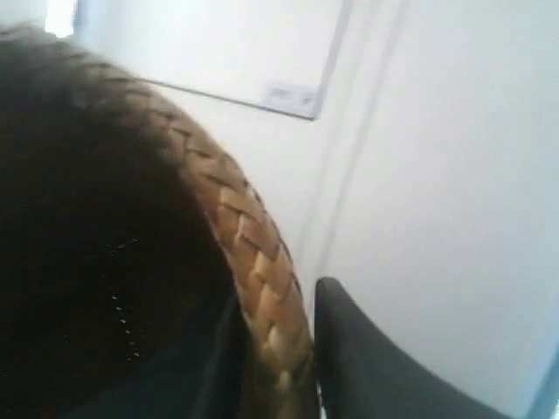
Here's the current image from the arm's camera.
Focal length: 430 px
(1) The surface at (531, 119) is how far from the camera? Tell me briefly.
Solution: Along the camera's viewing axis, the surface at (531, 119) is 846 millimetres out.
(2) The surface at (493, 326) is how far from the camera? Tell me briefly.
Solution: Along the camera's viewing axis, the surface at (493, 326) is 940 millimetres out.
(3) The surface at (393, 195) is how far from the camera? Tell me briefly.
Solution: Along the camera's viewing axis, the surface at (393, 195) is 963 millimetres out.
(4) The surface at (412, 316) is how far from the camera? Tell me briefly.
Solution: Along the camera's viewing axis, the surface at (412, 316) is 998 millimetres out.
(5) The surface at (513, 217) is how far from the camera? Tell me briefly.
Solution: Along the camera's viewing axis, the surface at (513, 217) is 887 millimetres out.
